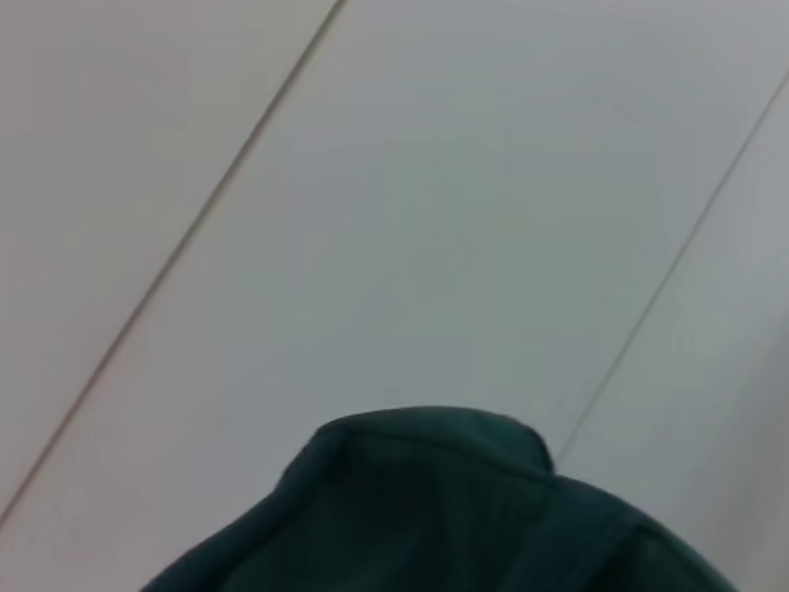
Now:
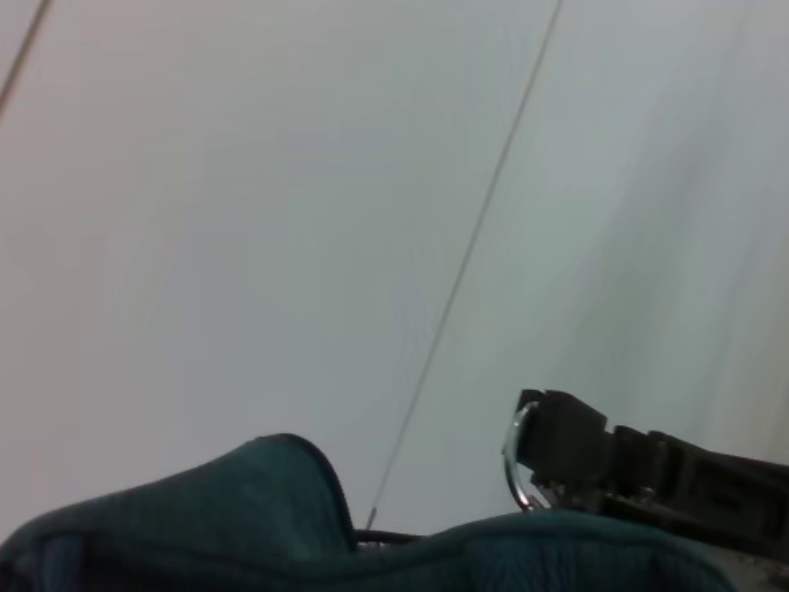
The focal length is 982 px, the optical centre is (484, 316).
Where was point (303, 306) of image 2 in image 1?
[492, 326]
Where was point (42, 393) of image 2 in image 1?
[258, 362]
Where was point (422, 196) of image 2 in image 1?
[622, 242]
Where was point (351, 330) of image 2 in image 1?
[529, 358]
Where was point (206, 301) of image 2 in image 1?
[411, 305]
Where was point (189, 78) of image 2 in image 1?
[444, 97]
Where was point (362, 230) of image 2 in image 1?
[561, 265]
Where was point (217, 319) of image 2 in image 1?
[416, 324]
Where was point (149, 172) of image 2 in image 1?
[391, 177]
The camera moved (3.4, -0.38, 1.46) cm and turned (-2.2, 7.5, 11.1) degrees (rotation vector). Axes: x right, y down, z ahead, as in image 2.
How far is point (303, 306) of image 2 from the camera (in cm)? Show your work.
Same point in image 1: (492, 326)
Lens distortion: small
With the camera's turn undone = (492, 326) rotated by (2.2, -7.5, -11.1) degrees = (362, 299)
Shift in x = 362 - 303 = 59 px
Pixels from centre = 362 - 484 = -122 px
Depth = (focal length * move right - pixels from centre * move ahead) / shift = (982 * 3.4 - (-122) * 1.46) / 59 = (3338.8 - (-178.12)) / 59 = 3516.92 / 59 = 59.6 cm
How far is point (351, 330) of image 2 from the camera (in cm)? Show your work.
Same point in image 1: (529, 358)
Lens distortion: small
With the camera's turn undone = (529, 358) rotated by (2.2, -7.5, -11.1) degrees = (405, 323)
Shift in x = 405 - 351 = 54 px
Pixels from centre = 405 - 484 = -79 px
Depth = (focal length * move right - pixels from centre * move ahead) / shift = (982 * 3.4 - (-79) * 1.46) / 54 = (3338.8 - (-115.34)) / 54 = 3454.14 / 54 = 64.0 cm
